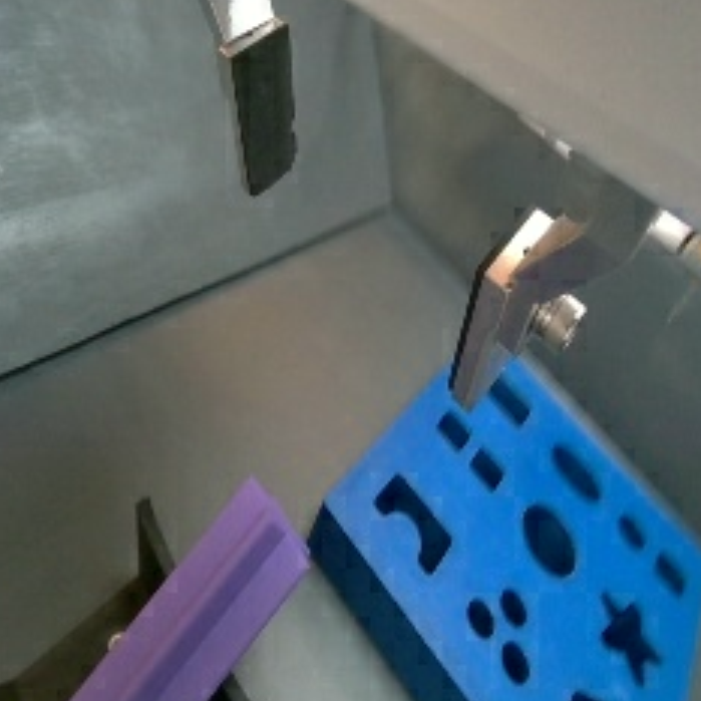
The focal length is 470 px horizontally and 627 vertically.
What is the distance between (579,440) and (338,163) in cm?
33.2

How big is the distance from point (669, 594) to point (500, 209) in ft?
1.032

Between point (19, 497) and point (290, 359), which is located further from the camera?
point (290, 359)

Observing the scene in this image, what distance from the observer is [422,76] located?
21.86 inches

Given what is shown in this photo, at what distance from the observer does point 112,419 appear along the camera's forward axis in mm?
337

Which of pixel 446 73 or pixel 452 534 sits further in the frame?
pixel 446 73

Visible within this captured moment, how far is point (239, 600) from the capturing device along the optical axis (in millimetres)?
204

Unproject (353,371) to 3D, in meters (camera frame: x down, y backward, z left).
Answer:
(0.015, -0.437, -0.002)

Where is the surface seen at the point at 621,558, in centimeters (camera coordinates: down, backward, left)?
(11.7, -35.4, -20.2)

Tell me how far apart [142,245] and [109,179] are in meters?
0.046

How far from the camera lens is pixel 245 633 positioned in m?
0.201

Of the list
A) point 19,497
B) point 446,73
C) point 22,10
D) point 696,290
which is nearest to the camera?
point 19,497

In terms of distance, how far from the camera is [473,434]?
37.2 cm

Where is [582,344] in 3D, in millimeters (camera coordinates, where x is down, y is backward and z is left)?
(-5, -497, -243)

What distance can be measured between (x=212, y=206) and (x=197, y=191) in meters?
0.017

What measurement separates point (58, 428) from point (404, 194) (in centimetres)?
42.7

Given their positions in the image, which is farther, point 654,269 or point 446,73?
point 446,73

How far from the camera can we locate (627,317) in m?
0.470

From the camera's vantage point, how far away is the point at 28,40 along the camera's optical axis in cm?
33.4

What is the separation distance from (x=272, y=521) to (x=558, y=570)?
0.253 m

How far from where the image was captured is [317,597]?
318 millimetres

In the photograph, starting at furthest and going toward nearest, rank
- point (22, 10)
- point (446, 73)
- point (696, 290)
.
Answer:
1. point (446, 73)
2. point (696, 290)
3. point (22, 10)

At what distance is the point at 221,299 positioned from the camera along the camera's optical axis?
432 millimetres
